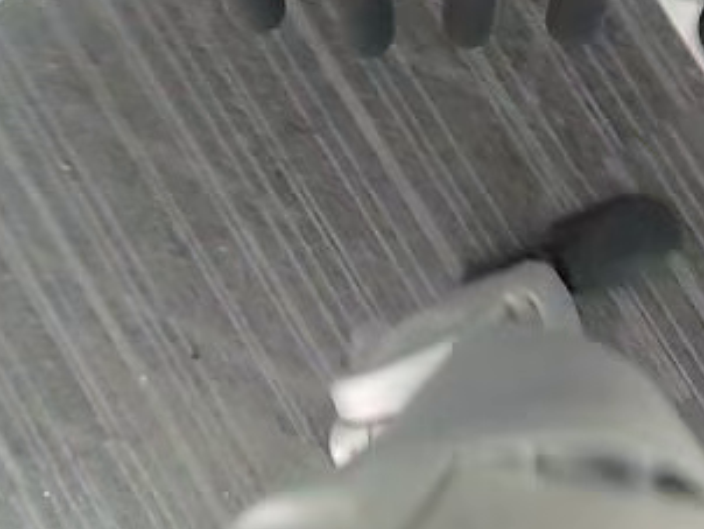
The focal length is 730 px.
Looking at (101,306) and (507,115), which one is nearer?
(507,115)

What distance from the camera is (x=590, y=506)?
0.568 ft

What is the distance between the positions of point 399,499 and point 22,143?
64.5cm

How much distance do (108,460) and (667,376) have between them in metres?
0.51

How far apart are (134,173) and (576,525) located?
603 millimetres

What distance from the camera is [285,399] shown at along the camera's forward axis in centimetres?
67.9

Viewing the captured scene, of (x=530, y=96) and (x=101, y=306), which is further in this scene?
(x=101, y=306)

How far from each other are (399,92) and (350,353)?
0.23 metres

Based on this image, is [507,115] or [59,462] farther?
[59,462]

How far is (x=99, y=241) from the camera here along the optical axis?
713 millimetres

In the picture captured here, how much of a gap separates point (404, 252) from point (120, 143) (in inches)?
11.06

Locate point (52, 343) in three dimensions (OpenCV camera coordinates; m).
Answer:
(-0.270, 0.069, 0.733)

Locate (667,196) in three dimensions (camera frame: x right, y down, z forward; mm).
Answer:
(264, -57, 576)

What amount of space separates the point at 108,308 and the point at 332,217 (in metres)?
0.23

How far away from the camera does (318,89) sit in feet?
2.13

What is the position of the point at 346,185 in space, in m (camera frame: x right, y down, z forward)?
(-0.004, -0.072, 0.648)

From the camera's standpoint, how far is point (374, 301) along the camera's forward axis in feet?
2.13

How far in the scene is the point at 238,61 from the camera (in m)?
0.67

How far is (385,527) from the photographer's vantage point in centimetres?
18.0

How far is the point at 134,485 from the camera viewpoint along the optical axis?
0.72 meters

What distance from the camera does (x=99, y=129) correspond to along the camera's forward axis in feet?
2.31
